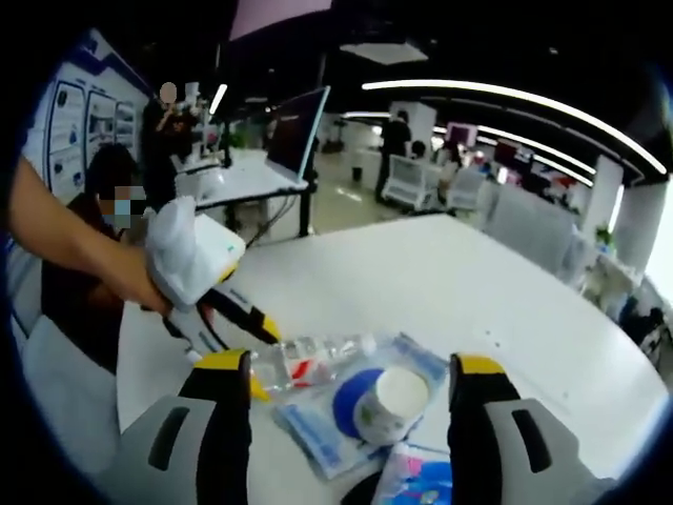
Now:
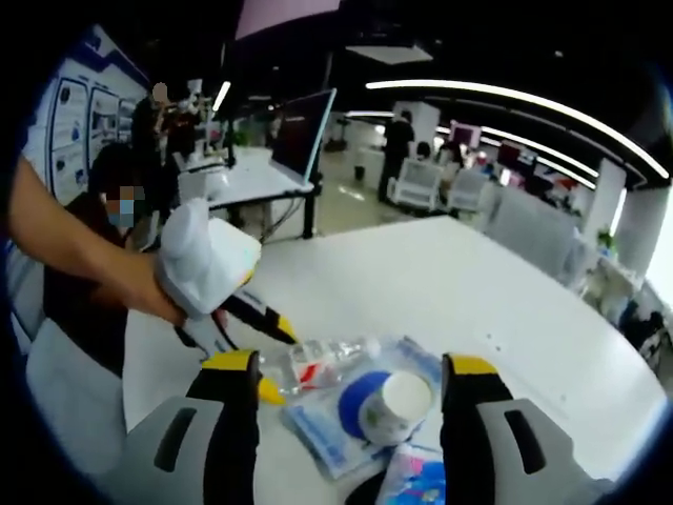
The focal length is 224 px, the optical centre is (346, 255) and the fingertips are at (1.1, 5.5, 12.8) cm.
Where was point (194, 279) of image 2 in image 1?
[179, 271]
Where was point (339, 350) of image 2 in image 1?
[332, 347]
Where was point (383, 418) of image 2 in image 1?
[377, 416]
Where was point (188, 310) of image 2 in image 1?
[174, 301]
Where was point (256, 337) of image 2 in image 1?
[248, 336]
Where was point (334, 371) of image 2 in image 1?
[328, 369]
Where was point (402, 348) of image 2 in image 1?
[398, 345]
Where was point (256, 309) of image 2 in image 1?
[241, 308]
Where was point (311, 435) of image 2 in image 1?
[305, 434]
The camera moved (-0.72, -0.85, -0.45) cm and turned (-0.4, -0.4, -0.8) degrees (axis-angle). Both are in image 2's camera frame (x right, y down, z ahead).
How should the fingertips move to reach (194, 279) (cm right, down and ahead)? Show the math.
In image 1: (179, 271)
Lens distortion: too large to triangulate
Estimated depth: about 12.4 cm
Right of the camera: about -10.2 cm
Down from the camera: about 1.6 cm
Offset = (right, down, depth) - fingertips = (-10.2, 1.6, 12.4) - (1.1, 5.5, 12.8) = (-11.3, -3.9, -0.4) cm
Would the fingertips close on that exact spot? no
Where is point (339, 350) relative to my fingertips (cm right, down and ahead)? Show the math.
In image 1: (332, 347)
Lens distortion: small
With the camera's turn undone = (332, 347) rotated by (0.4, 0.4, 0.8) degrees = (332, 345)
Parallax in x = 332 - 339 = -7 px, too small to triangulate
Estimated depth: about 23.9 cm
Right of the camera: about -0.9 cm
Down from the camera: about 10.9 cm
Offset = (right, down, depth) - fingertips = (-0.9, 10.9, 23.9) - (1.1, 5.5, 12.8) = (-2.0, 5.4, 11.1) cm
Would the fingertips close on that exact spot? no
